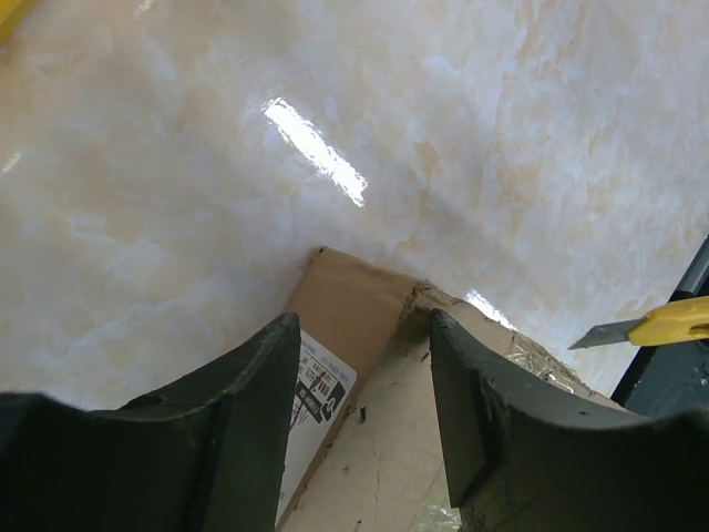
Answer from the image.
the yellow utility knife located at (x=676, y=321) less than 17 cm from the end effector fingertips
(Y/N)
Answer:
Y
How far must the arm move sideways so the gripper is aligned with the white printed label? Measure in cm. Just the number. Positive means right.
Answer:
-1.4
